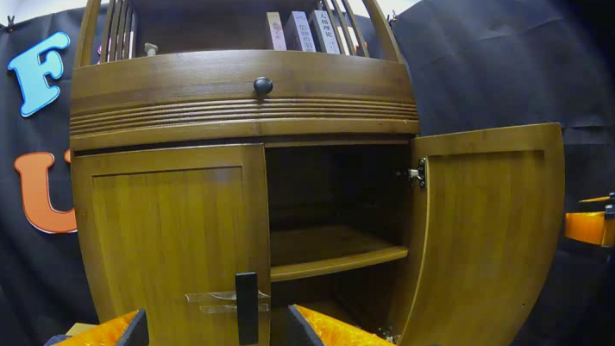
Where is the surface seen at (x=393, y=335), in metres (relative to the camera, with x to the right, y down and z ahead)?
(0.201, 0.345, 0.445)

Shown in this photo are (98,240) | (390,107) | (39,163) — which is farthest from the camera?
(39,163)

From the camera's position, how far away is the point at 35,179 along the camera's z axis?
514 mm

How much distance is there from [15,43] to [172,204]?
0.997 metres

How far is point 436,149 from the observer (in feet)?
1.289

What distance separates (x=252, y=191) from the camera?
345 millimetres

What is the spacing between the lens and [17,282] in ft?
1.450

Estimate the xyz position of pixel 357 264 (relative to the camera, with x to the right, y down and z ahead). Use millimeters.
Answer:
(86, 157, 409)

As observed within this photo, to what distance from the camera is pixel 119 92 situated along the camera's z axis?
0.931 ft

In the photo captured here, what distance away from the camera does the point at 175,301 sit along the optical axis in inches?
12.09

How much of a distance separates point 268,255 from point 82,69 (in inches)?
15.73

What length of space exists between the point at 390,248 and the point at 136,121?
0.460 m

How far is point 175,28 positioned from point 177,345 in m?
0.856

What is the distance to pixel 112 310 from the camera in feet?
0.893

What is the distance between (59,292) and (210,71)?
877 mm

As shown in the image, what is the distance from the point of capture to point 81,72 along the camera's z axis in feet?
0.861

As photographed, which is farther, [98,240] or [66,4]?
[66,4]

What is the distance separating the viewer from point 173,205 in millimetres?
308

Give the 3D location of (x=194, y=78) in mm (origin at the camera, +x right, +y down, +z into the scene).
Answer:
(-139, -146, 322)

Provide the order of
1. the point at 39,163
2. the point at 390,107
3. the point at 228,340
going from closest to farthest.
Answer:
the point at 228,340, the point at 390,107, the point at 39,163

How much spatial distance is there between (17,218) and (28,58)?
62.9 cm

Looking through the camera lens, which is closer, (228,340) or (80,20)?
(228,340)

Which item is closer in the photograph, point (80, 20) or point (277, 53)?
point (277, 53)
